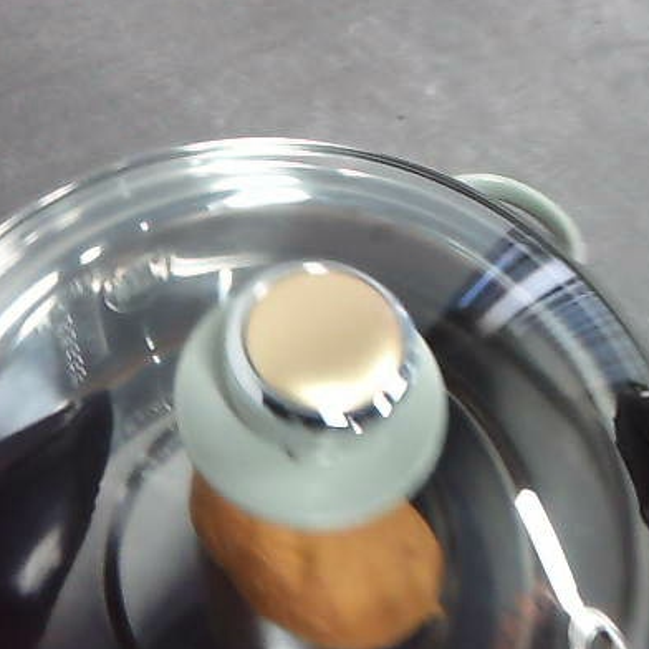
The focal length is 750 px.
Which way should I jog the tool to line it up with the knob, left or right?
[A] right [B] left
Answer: B
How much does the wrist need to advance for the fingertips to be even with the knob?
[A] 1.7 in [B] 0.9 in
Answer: A
